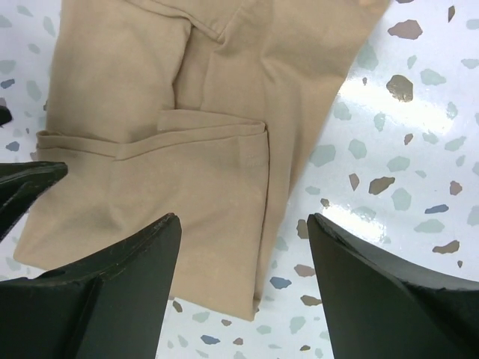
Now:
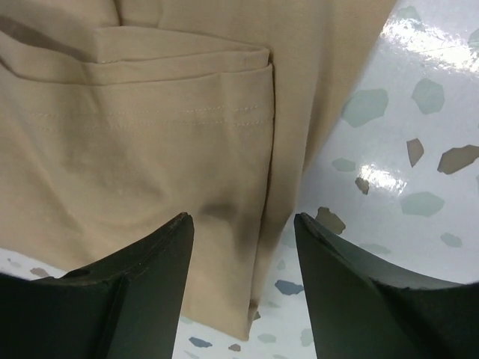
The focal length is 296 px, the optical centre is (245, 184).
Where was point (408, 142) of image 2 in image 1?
[349, 175]
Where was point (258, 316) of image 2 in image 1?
[258, 310]
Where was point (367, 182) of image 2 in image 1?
[327, 201]
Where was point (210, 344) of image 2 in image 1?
[218, 340]
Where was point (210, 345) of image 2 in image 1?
[218, 341]
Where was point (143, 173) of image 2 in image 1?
[181, 198]
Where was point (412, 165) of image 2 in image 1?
[354, 189]
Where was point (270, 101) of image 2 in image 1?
[267, 151]
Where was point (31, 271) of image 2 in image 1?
hidden
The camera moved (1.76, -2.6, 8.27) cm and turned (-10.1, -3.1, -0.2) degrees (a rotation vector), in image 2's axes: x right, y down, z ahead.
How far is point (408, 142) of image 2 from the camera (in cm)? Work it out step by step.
Match in image 1: (349, 175)
Lens distortion: small
Without the rotation = (349, 175) rotated by (10.1, 3.1, 0.2) degrees = (370, 122)
Parallax in x = 370 − 408 = -38 px
Pixels from centre = 370 − 245 = 125 px
Depth = (focal length × move right − pixels from centre × move ahead) / parallax = (296 × 1.76 − 125 × 8.27) / (-38) = (520.96 − 1033.75) / (-38) = -512.79 / (-38) = 13.5 cm
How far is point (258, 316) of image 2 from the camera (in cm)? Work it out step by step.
Match in image 1: (258, 310)
Lens distortion: small
Without the rotation = (258, 310) rotated by (10.1, 3.1, 0.2) degrees = (273, 253)
Parallax in y = 253 − 316 = -63 px
Pixels from centre = 253 − 184 = 69 px
Depth = (focal length × move down − pixels from centre × move ahead) / parallax = (296 × (-2.6) − 69 × 8.27) / (-63) = (-769.6 − 570.63) / (-63) = -1340.23 / (-63) = 21.3 cm
